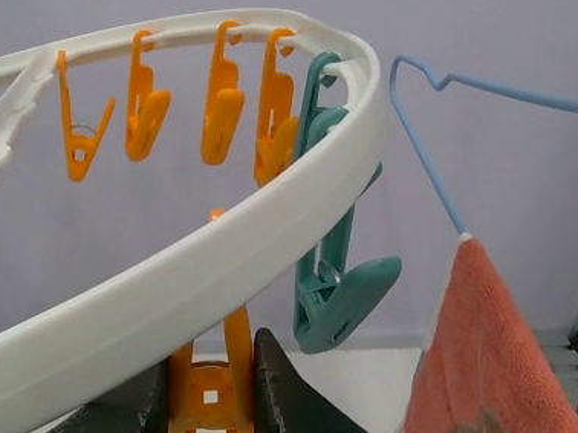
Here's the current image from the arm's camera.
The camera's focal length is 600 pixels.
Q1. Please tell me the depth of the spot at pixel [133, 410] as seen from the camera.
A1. Its depth is about 8.8 centimeters.

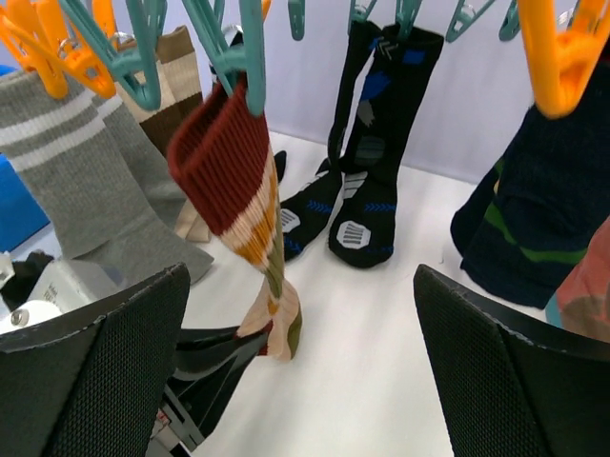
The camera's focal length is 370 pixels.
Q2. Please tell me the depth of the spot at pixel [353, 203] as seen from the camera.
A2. Its depth is about 54.7 centimeters.

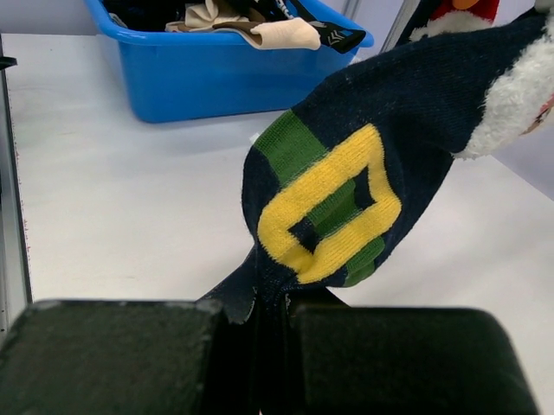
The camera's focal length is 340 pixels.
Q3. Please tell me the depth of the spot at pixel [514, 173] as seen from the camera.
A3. Its depth is about 59.3 centimeters.

